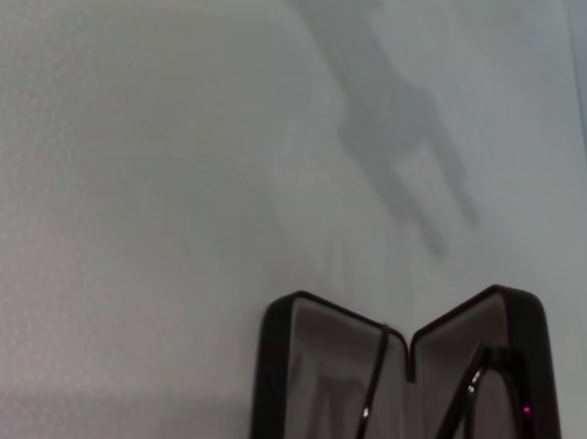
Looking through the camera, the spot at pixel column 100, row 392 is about 15.4 centimetres away.
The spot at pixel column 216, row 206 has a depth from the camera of 19.3 centimetres.
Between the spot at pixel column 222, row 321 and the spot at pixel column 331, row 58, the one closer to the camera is the spot at pixel column 222, row 321.
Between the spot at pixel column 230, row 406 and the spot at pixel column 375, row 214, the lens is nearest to the spot at pixel column 230, row 406.
